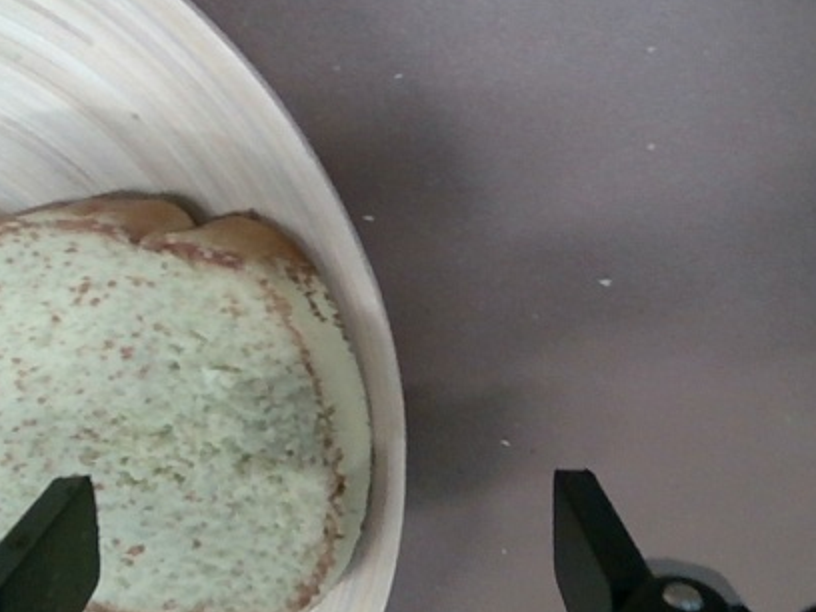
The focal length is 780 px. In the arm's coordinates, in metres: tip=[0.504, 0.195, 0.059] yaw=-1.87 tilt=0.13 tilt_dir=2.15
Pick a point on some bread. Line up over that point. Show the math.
Bread: pixel (93, 405)
Where the gripper would land: (332, 457)
Error right in the picture ≈ -0.060 m
Error up in the picture ≈ 0.007 m
Picture right, in the arm's axes = (cos(yaw), sin(yaw)) = (cos(-1.87), sin(-1.87)) = (-0.295, -0.956)
Picture up, in the arm's axes = (-sin(yaw), cos(yaw)) = (0.956, -0.295)
Move = error right · picture right + error up · picture up = -0.060 · (-0.295, -0.956) + 0.007 · (0.956, -0.295) = (0.024, 0.055) m
Target = tip + move = (0.504, 0.195) + (0.024, 0.055) = (0.528, 0.250) m
Distance to move = √(0.024² + 0.055²) = 0.060 m
Lined up before moving (within 0.02 m)? 0.060 ≥ 0.02, so no
